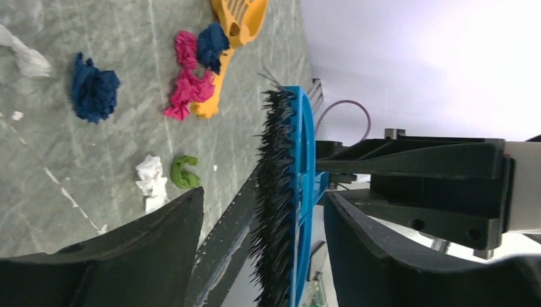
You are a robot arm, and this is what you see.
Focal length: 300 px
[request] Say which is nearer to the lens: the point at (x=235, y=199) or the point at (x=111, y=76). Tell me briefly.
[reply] The point at (x=111, y=76) sits closer.
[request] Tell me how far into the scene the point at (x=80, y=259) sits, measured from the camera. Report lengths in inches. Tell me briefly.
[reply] It's about 2.4 inches away.
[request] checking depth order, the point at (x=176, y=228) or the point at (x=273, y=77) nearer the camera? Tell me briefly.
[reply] Closer: the point at (x=176, y=228)
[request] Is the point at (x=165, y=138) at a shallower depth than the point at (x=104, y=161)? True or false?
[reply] False
